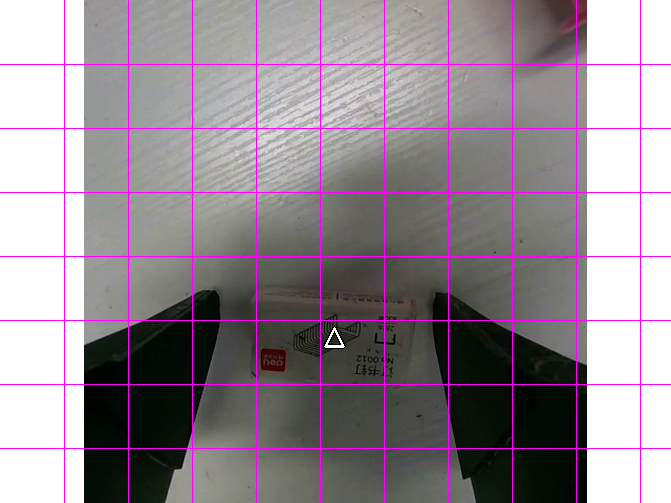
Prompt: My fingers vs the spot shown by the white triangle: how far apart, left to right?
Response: With respect to the gripper tips, the lateral displacement of the spot shown by the white triangle is 4 mm to the right.

